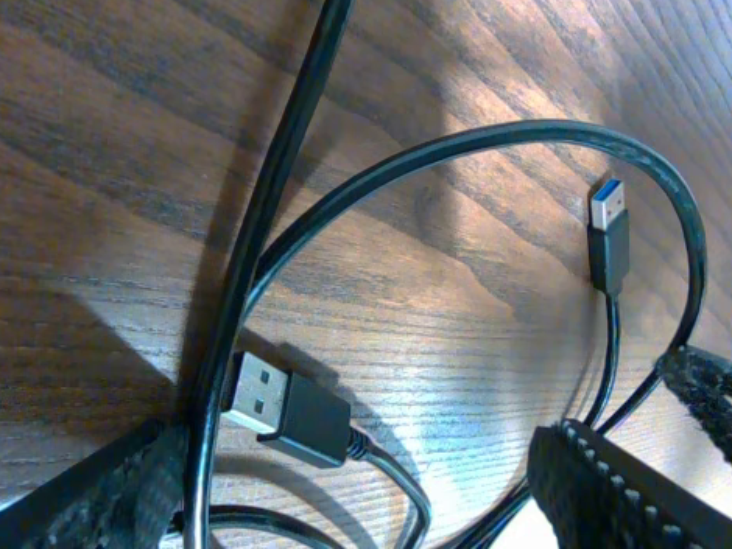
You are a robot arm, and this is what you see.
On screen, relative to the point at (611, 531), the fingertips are higher.
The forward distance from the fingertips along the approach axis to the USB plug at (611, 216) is 83 mm.
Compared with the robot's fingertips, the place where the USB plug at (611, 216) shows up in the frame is higher.
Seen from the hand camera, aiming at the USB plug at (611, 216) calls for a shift up.
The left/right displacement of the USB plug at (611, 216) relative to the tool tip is 81 mm right.
